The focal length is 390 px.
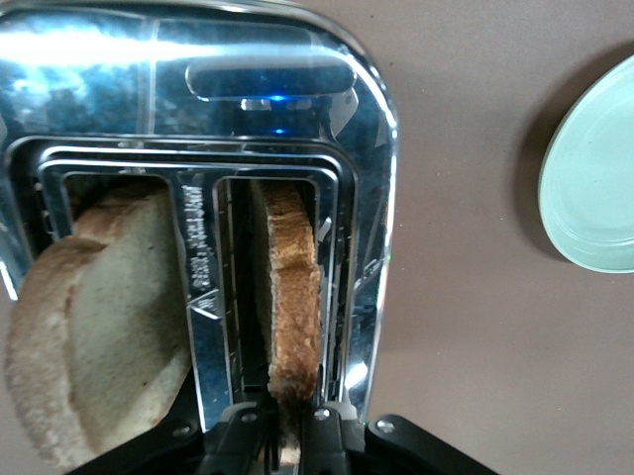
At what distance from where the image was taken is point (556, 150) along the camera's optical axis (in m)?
0.30

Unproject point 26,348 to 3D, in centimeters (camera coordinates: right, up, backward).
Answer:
(-8.6, -3.1, -11.1)

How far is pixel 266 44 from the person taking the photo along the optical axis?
11.5 cm

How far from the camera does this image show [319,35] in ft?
0.38

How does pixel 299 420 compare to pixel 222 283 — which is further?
pixel 222 283

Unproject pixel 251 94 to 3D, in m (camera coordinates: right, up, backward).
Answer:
(-0.022, 0.046, -0.120)

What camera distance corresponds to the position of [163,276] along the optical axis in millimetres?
164

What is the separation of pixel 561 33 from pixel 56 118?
333 mm

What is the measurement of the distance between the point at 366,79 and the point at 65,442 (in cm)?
15.1

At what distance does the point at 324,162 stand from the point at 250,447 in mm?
89

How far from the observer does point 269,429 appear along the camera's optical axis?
0.12 meters

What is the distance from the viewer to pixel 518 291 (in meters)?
0.39

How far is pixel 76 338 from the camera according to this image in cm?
11.7

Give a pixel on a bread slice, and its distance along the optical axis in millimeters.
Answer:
[293,287], 130 millimeters

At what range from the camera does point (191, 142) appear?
0.413 feet

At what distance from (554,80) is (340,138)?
26.4 cm

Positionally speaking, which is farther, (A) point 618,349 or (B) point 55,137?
(A) point 618,349

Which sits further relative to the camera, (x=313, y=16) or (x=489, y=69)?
(x=489, y=69)
